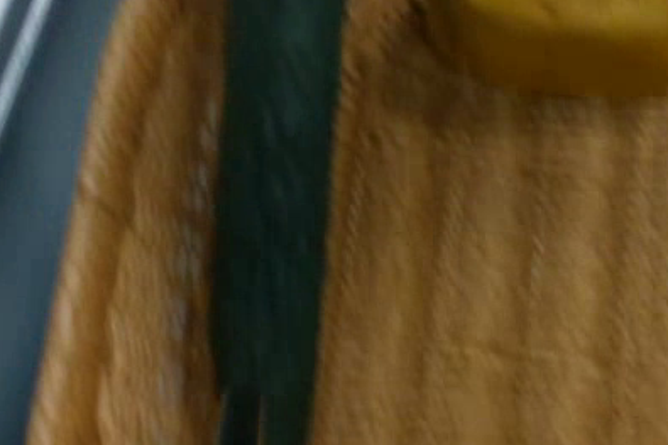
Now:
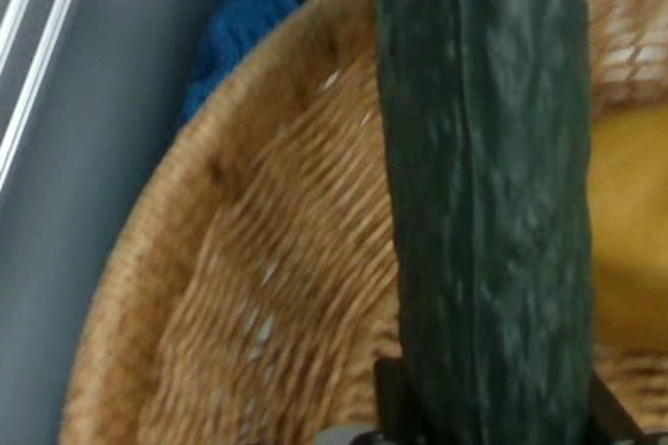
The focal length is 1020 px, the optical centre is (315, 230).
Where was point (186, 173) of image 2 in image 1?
out of view
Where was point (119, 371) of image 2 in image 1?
[123, 73]
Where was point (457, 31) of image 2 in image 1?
out of view
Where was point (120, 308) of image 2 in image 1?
[125, 27]
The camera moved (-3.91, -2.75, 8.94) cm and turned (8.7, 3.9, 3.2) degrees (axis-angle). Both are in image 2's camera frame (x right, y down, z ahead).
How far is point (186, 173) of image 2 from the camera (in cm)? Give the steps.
Match in image 1: out of view, so can't triangulate
Depth ~ 23.6 cm
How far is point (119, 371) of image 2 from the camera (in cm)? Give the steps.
Match in image 1: (123, 73)
Lens distortion: small
With the camera's turn undone = (123, 73) rotated by (-8.7, -3.9, -3.2) degrees = (48, 241)
Shift in y = 241 - 371 = -130 px
Pixels from centre = 241 - 230 = 11 px
Depth = (focal length * move down - pixels from centre * move ahead) / shift = (1020 * (-2.75) - 11 * 8.94) / (-130) = (-2805 - 98.34) / (-130) = -2903.34 / (-130) = 22.3 cm
